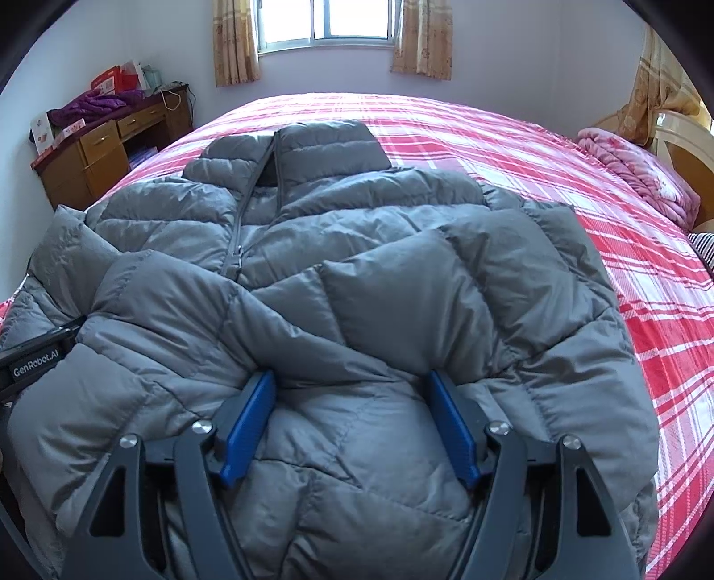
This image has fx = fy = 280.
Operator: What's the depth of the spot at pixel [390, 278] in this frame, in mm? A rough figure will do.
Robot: 116 millimeters.
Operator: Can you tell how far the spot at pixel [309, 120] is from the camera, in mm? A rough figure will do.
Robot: 455 millimeters.
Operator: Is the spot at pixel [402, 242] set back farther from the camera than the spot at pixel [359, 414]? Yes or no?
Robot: Yes.
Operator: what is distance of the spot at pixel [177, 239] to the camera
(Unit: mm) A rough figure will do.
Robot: 151 millimeters.
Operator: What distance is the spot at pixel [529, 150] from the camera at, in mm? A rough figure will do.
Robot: 429 millimeters.
